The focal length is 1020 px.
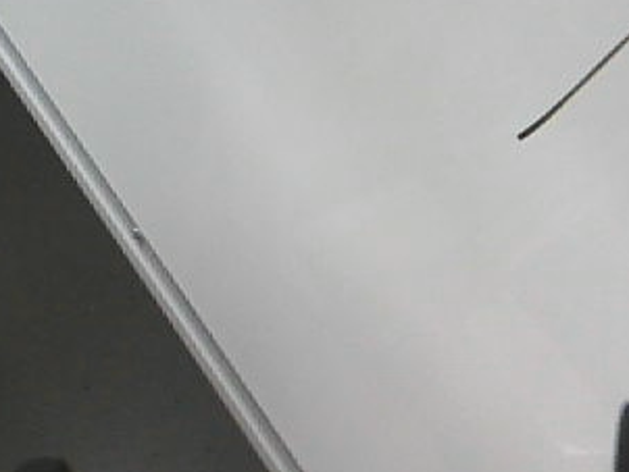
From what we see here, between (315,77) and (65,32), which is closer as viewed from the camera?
(315,77)

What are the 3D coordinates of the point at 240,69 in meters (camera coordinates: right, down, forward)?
(-0.033, -0.073, 0.454)

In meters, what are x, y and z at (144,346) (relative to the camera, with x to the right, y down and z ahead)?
(-0.201, 0.131, 1.222)

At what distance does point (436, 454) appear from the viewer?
0.426 metres

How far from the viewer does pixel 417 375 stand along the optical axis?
425mm

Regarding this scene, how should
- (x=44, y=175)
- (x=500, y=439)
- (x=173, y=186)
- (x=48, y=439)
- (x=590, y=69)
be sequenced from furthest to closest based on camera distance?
1. (x=44, y=175)
2. (x=48, y=439)
3. (x=173, y=186)
4. (x=500, y=439)
5. (x=590, y=69)

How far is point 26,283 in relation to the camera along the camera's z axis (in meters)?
1.236

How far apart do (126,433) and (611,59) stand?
933 millimetres

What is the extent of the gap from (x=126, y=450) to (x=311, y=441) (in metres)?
0.747

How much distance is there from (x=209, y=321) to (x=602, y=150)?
219mm

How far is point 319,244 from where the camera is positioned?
44.5cm

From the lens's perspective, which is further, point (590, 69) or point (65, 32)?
point (65, 32)

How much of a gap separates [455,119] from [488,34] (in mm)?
35

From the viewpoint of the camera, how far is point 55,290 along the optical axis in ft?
4.056

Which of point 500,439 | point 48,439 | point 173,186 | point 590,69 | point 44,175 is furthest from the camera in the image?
point 44,175

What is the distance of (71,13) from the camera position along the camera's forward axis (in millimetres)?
517

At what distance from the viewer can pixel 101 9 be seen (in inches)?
19.75

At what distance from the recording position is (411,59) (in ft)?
1.306

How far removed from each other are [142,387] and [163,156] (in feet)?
2.460

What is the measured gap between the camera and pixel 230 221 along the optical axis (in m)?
0.476

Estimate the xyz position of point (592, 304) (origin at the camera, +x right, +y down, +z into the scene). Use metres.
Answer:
(0.101, 0.025, 0.370)

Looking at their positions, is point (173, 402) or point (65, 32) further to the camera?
point (173, 402)

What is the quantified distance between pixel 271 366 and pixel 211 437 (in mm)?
738
